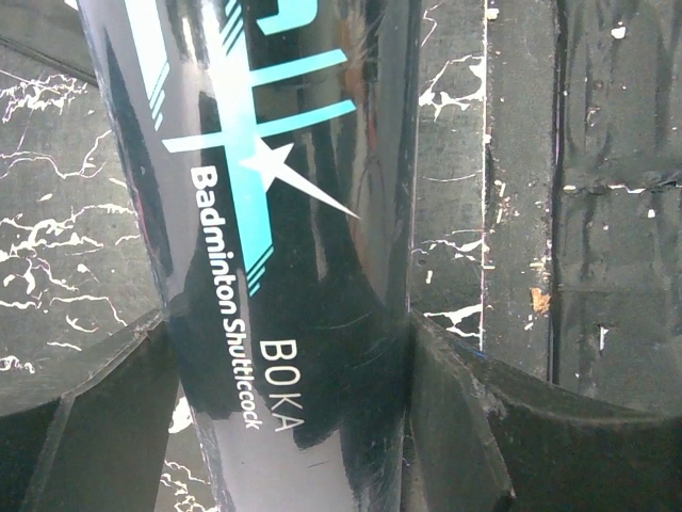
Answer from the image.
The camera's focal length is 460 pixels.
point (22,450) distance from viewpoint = 58 millimeters
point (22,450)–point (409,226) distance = 80 millimeters
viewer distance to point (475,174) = 251 millimeters
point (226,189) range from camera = 78 millimeters
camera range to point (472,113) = 251 millimeters
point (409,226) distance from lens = 103 millimeters
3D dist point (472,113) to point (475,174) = 32 millimeters
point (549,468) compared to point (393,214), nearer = point (549,468)
